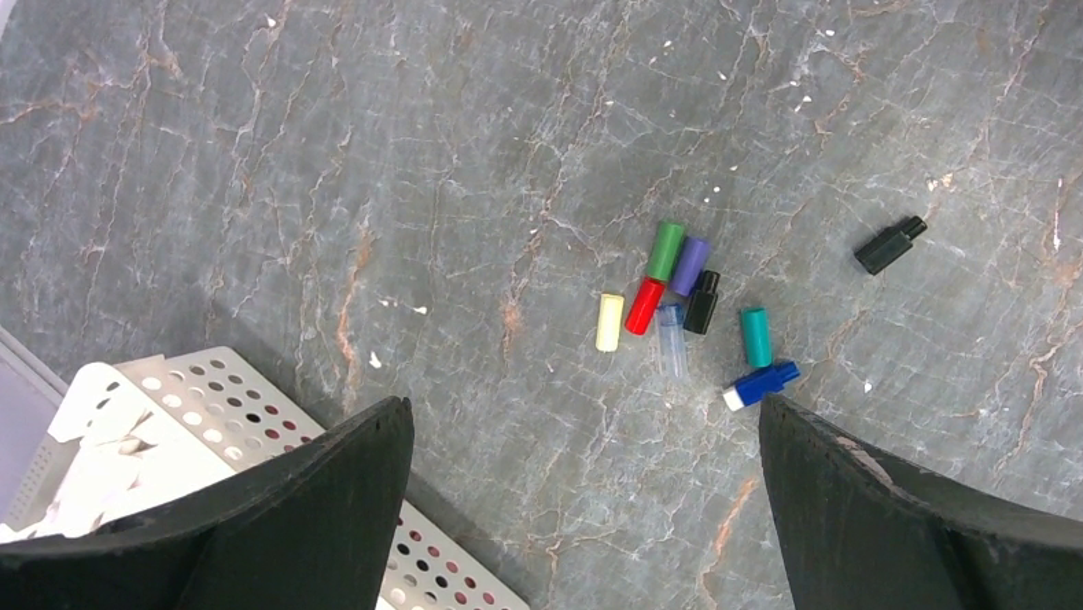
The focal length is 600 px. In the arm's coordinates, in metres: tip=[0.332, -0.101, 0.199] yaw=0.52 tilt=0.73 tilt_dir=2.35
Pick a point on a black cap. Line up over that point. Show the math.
Black cap: pixel (700, 302)
Spot straight below the gripper: (662, 307)
Offset right in the image ~ 0.020 m
Offset up in the image ~ 0.003 m
Image right, in the arm's axes = (cos(yaw), sin(yaw)) = (cos(0.52), sin(0.52)) = (0.868, 0.497)
Image up, in the arm's axes = (-sin(yaw), cos(yaw)) = (-0.497, 0.868)
Move = offset right * image right + offset up * image up = 0.020 * (0.868, 0.497) + 0.003 * (-0.497, 0.868) = (0.016, 0.013) m
Goal = tip + move = (0.332, -0.101) + (0.016, 0.013) = (0.348, -0.088) m
Length of the move = sqrt(0.016**2 + 0.013**2) = 0.021 m
Lined up to begin with (within 0.02 m)? 0.021 >= 0.02, so no
